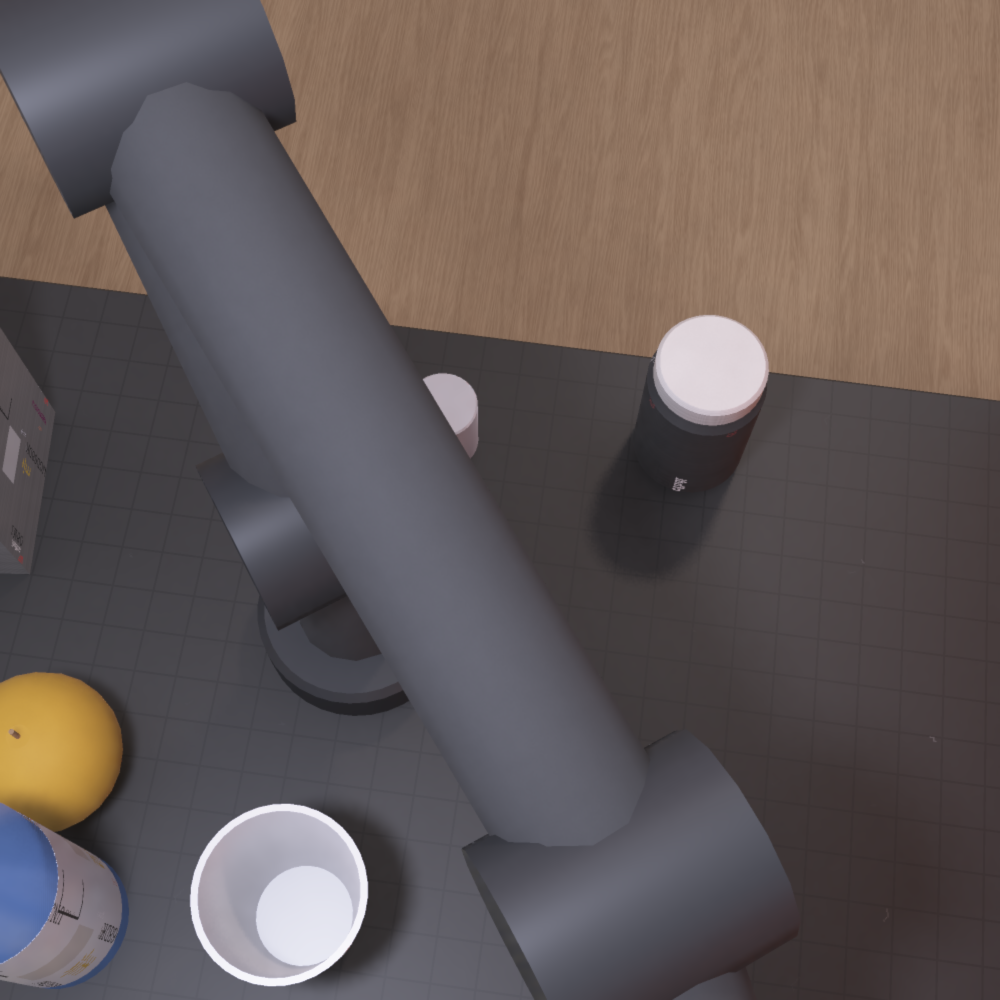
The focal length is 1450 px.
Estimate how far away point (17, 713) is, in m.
0.679
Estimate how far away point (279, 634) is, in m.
0.731
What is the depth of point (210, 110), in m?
0.463
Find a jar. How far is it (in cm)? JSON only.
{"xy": [700, 402], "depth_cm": 70.8}
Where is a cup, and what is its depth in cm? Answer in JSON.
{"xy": [279, 895], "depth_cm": 71.4}
